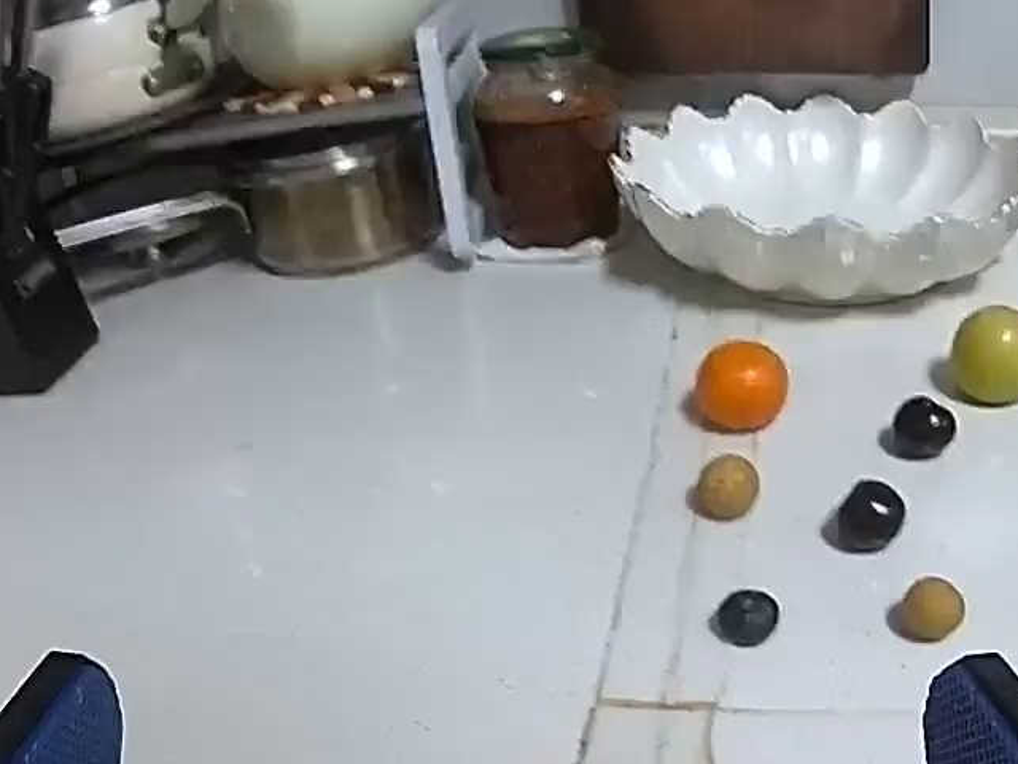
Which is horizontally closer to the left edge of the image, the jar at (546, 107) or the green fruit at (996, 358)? the jar
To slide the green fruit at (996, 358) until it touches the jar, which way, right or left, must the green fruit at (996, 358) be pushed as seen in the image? left
